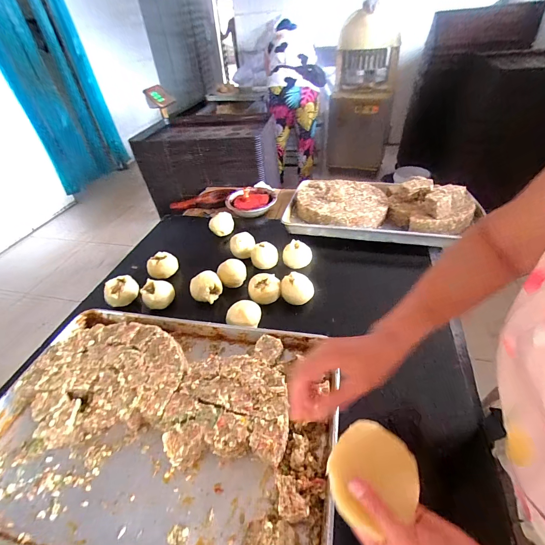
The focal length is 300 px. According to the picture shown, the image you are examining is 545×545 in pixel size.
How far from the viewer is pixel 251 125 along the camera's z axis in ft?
4.842

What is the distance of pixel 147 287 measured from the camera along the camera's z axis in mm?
730

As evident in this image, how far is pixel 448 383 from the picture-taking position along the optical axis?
0.570m

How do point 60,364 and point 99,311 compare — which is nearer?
point 60,364

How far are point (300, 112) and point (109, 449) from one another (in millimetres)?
2484

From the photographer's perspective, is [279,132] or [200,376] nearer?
[200,376]

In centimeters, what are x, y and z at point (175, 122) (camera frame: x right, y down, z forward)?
(-49.2, -76.0, 149.9)

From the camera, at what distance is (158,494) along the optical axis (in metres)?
0.455

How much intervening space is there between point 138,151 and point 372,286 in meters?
1.093

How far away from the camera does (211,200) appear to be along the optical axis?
1178mm

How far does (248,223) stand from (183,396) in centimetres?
66.6

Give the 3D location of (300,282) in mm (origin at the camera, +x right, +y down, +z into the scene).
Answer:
(67, 24, 715)

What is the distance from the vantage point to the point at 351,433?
33.9 centimetres

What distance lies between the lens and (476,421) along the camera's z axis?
0.511 metres

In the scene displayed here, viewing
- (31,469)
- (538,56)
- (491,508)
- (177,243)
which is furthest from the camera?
(538,56)

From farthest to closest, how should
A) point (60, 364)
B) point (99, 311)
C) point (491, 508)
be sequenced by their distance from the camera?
point (99, 311) → point (60, 364) → point (491, 508)

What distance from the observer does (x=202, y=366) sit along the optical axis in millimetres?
556

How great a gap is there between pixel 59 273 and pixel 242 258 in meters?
1.746

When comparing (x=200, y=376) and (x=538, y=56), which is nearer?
(x=200, y=376)

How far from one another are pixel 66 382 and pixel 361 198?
966 millimetres

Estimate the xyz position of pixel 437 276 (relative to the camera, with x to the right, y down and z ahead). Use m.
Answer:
(0.215, 0.005, 0.385)

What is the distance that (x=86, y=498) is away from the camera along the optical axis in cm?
45.9

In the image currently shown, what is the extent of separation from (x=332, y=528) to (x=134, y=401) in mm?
356
